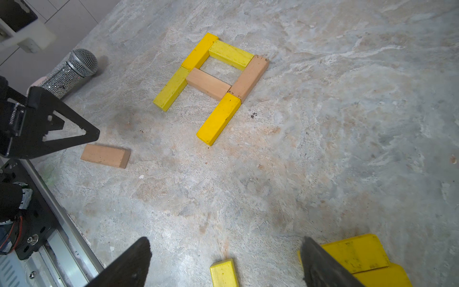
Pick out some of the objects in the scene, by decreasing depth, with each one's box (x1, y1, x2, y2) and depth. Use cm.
- silver microphone: [38, 49, 98, 99], 34.9 cm
- yellow wooden block: [181, 33, 218, 71], 32.6 cm
- yellow wooden block: [153, 67, 190, 112], 30.9 cm
- yellow wooden block: [208, 40, 254, 71], 30.5 cm
- brown wooden block: [186, 68, 231, 101], 30.0 cm
- brown wooden block: [228, 55, 269, 103], 29.1 cm
- brown wooden block: [81, 144, 131, 168], 29.0 cm
- yellow wooden block: [197, 93, 241, 146], 27.7 cm
- yellow wooden block: [210, 259, 239, 287], 20.4 cm
- yellow wooden block: [322, 234, 390, 274], 18.4 cm

